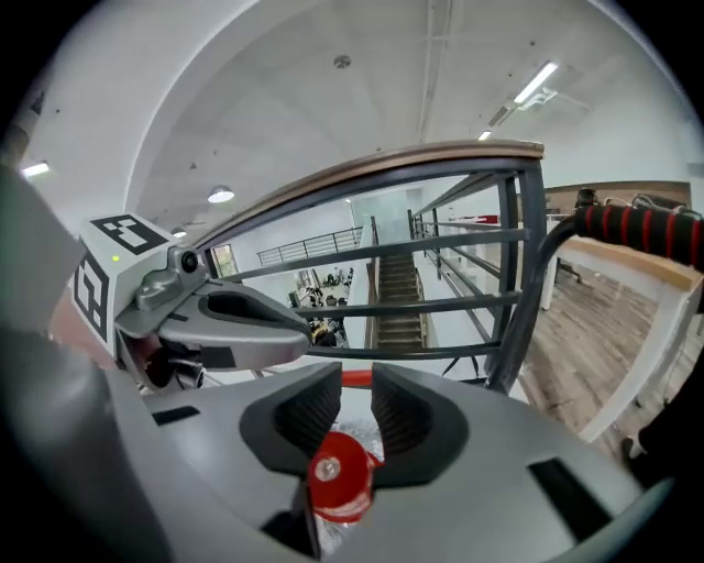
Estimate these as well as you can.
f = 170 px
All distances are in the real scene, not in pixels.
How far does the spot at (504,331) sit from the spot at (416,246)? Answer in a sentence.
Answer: distance from the spot at (416,246) to the spot at (504,331) is roughly 0.563 meters
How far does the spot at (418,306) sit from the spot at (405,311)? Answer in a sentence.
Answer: distance from the spot at (405,311) to the spot at (418,306) is roughly 0.042 meters
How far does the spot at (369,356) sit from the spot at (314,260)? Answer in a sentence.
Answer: distance from the spot at (314,260) to the spot at (369,356) is roughly 0.394 meters
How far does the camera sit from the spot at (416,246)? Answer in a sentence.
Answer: The distance between the lens and the spot at (416,246) is 0.411 meters.
